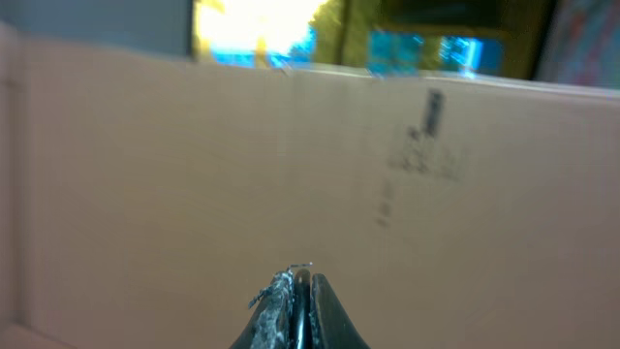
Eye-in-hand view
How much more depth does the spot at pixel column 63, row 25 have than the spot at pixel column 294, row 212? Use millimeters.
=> 741 millimetres.
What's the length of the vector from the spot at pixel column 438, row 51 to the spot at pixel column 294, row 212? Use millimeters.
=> 2004 millimetres.
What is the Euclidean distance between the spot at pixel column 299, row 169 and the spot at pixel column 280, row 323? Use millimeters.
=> 489 millimetres.
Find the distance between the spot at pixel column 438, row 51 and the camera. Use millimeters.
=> 2116 millimetres.
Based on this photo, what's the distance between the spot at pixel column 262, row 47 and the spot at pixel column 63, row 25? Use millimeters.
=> 1333 millimetres.
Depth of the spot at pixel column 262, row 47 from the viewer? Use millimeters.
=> 2406 millimetres.
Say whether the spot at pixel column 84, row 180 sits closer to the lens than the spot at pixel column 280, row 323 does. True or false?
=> False.
